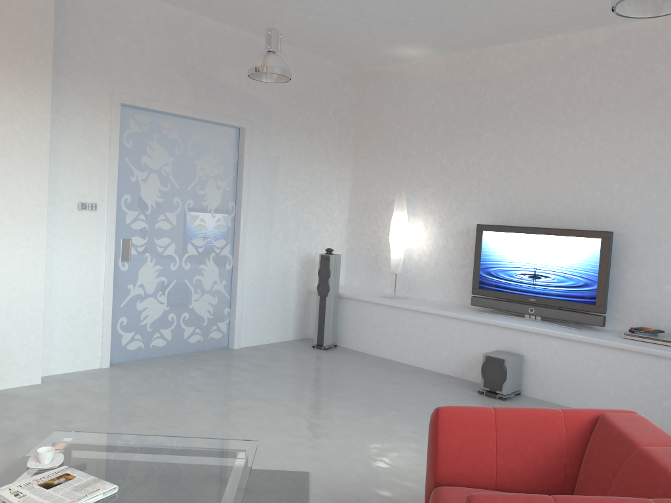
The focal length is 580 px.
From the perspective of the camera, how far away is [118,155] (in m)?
5.49

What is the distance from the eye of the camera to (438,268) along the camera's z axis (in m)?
6.77

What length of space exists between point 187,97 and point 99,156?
1.12m

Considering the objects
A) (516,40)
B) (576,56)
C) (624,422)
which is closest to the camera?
(624,422)

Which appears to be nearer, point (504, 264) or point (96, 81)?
point (96, 81)

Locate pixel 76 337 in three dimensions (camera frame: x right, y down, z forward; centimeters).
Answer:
(-234, 78, 525)

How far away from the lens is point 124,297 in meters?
5.64

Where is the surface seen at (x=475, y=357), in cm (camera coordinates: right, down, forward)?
(139, 105, 577)

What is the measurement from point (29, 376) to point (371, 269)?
13.4 ft

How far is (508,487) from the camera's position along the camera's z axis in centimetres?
255

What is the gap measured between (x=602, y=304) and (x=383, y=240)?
9.23 feet

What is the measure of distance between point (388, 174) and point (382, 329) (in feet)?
6.52

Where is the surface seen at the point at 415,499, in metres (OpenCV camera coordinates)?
(0.44, 1.38, 3.22)

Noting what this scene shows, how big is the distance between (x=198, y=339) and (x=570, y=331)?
3.77 m

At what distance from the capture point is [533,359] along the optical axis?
536 cm

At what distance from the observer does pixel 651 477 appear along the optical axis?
6.72ft

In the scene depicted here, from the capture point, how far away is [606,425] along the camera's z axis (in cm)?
249

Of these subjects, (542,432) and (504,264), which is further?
(504,264)

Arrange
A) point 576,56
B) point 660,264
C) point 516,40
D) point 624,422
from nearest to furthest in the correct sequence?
1. point 624,422
2. point 660,264
3. point 576,56
4. point 516,40

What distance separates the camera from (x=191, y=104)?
590cm

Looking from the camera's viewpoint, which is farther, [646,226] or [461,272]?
[461,272]

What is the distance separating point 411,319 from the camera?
20.7 feet

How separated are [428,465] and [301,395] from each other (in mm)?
2416
